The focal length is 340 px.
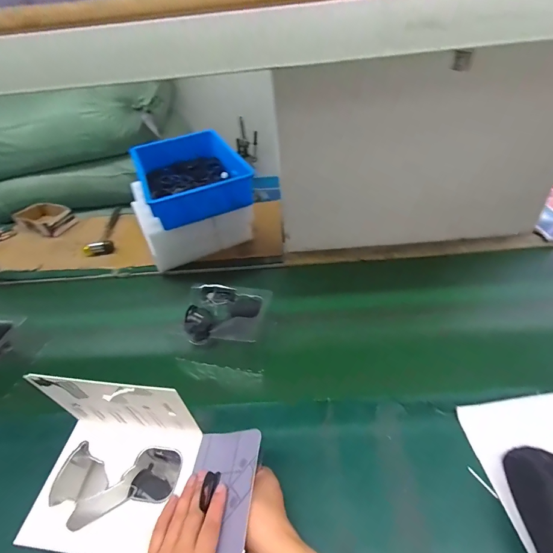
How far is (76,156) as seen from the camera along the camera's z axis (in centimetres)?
187.2

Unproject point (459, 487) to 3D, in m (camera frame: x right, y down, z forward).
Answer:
(0.268, 0.309, 0.493)

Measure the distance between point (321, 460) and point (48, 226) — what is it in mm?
1145

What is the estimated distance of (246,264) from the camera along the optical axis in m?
0.94

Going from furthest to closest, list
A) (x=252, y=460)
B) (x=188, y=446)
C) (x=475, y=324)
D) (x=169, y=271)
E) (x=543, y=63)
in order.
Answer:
1. (x=169, y=271)
2. (x=475, y=324)
3. (x=543, y=63)
4. (x=188, y=446)
5. (x=252, y=460)

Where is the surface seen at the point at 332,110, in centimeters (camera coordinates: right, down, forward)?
(11.8, -35.1, 71.1)

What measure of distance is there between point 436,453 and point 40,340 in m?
0.85

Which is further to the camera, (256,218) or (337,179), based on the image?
(256,218)

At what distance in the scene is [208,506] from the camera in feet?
1.29

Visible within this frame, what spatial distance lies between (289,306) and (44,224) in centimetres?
91.1

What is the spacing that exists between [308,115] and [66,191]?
1.78 meters

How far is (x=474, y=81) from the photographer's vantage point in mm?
662

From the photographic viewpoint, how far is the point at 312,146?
0.75 metres

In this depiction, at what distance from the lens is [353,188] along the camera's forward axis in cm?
80.8

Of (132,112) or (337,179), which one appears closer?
(337,179)

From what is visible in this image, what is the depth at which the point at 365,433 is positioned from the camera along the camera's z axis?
0.56 meters

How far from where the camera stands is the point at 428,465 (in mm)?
519

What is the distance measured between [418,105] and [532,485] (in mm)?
689

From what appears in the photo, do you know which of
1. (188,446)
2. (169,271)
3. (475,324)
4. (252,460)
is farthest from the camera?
(169,271)

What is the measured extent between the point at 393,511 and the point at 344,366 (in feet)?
1.13

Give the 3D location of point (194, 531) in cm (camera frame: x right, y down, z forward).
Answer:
(-9.2, 28.4, 37.5)

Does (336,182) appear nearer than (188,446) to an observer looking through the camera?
No

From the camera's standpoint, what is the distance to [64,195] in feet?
6.46
